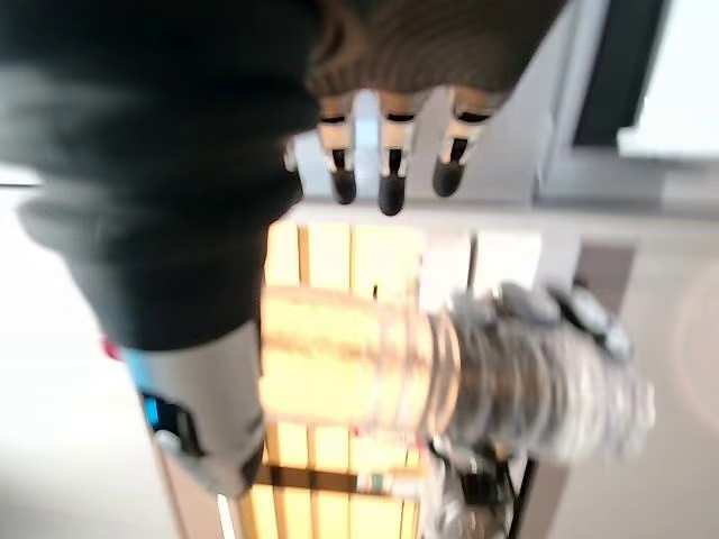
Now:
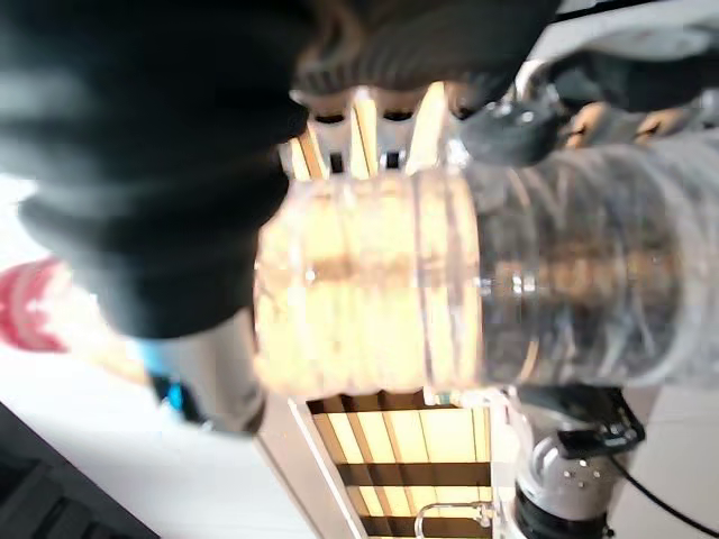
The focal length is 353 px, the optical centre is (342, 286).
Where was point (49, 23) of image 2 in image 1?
on the gripper
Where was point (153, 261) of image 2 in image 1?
on the gripper
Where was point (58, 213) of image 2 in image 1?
on the gripper
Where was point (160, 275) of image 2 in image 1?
on the gripper
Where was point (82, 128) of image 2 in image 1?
on the gripper
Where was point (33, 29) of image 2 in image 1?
on the gripper
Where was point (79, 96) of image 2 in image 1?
on the gripper
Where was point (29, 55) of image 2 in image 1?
on the gripper
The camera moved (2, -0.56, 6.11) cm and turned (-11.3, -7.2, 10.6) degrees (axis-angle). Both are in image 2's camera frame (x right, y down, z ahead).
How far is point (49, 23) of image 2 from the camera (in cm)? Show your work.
Match in image 1: it moves with the camera, so can't triangulate
Depth by eye ≈ 3.9 cm
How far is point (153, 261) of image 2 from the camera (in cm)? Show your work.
Match in image 1: it moves with the camera, so can't triangulate
Depth by eye ≈ 6.1 cm
